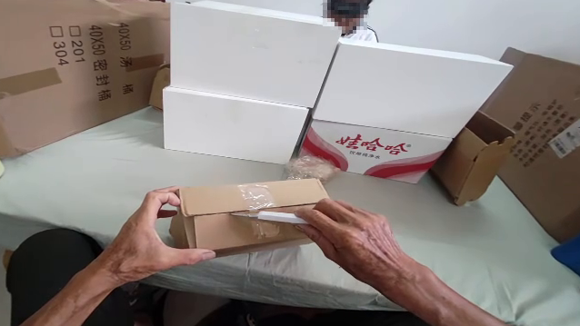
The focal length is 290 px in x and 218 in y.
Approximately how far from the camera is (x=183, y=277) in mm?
534

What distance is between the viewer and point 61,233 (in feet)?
1.529

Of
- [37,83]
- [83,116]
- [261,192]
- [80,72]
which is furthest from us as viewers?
[83,116]

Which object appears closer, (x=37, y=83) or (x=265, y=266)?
(x=265, y=266)

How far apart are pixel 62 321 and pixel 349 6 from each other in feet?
4.749

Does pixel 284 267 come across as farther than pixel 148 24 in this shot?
No

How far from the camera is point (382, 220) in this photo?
0.339 m

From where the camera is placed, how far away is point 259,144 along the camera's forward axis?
2.361 feet

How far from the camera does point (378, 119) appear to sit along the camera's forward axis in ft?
2.328

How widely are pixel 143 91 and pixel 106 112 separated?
0.520ft

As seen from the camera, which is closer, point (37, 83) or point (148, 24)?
point (37, 83)

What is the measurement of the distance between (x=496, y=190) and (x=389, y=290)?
763 mm

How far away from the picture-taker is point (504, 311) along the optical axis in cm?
53.7

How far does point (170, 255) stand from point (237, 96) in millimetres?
469

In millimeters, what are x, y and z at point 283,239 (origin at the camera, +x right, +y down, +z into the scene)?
(-11, 131, 381)

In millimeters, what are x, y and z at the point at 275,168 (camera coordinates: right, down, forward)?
(-43, 18, 769)

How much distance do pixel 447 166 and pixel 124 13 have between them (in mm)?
970

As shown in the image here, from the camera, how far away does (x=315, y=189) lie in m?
0.433

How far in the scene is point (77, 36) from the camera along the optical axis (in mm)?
590

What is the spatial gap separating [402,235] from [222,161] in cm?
47.3

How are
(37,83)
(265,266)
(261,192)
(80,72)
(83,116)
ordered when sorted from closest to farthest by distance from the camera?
(261,192)
(265,266)
(37,83)
(80,72)
(83,116)

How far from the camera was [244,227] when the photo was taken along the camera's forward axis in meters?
0.364

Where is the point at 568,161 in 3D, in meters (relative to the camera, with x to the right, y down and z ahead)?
(0.643, -0.007, 0.752)
